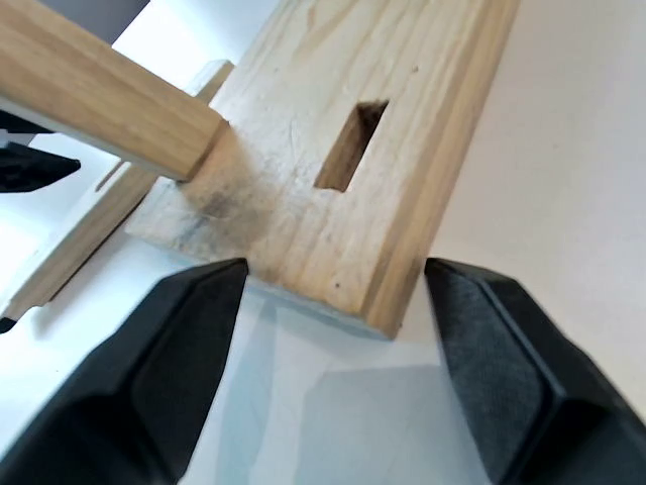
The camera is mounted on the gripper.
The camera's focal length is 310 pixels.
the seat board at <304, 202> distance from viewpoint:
4.0 in
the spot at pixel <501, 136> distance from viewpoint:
4.3 in
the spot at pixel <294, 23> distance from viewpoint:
6.3 in
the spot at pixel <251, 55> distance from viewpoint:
6.6 in
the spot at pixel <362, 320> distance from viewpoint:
3.2 in
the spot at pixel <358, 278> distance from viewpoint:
3.2 in
